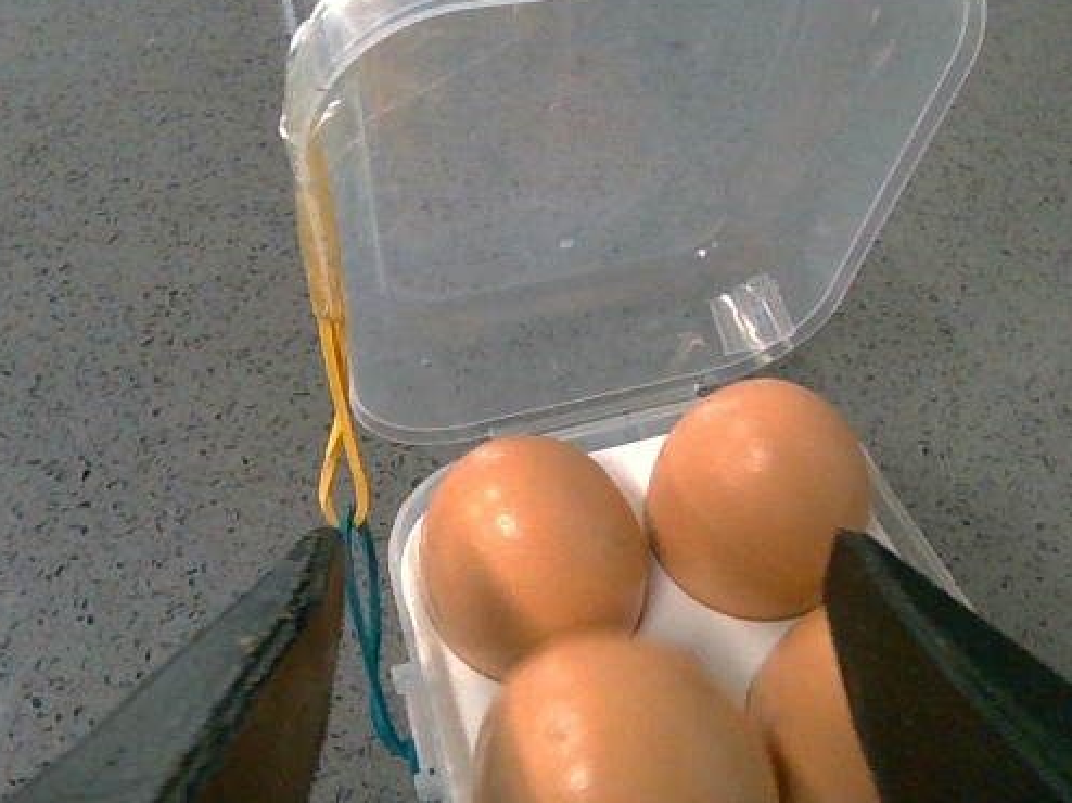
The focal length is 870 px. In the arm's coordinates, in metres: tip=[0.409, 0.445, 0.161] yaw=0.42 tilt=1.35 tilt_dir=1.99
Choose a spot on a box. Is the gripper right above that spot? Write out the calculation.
Box: pixel (610, 150)
Where the gripper would land: (555, 693)
Error right in the image: about 0.009 m
Error up in the image: about 0.072 m
Image right, in the arm's axes = (cos(yaw), sin(yaw)) = (cos(0.42), sin(0.42)) = (0.913, 0.408)
Image up, in the arm's axes = (-sin(yaw), cos(yaw)) = (-0.408, 0.913)
Move = error right * image right + error up * image up = 0.009 * (0.913, 0.408) + 0.072 * (-0.408, 0.913) = (-0.021, 0.069) m
New position = tip + move = (0.409, 0.445) + (-0.021, 0.069) = (0.388, 0.514) m
Length of the move = sqrt((-0.021)^2 + 0.069^2) = 0.072 m
Lined up (within 0.02 m)? 0.072 >= 0.02, so no
